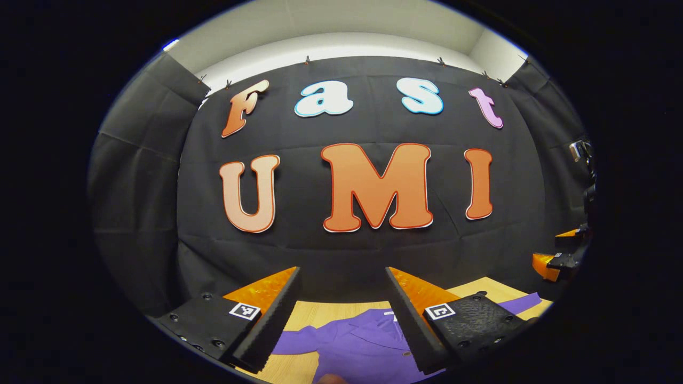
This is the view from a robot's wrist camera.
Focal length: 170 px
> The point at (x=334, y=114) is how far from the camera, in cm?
57cm or so.
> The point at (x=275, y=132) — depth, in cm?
Somewhere near 59cm.
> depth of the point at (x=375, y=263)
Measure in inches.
It's roughly 23in from the lens.
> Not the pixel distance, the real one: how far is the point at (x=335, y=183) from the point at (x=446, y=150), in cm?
About 43cm.
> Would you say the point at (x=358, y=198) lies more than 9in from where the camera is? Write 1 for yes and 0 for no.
1
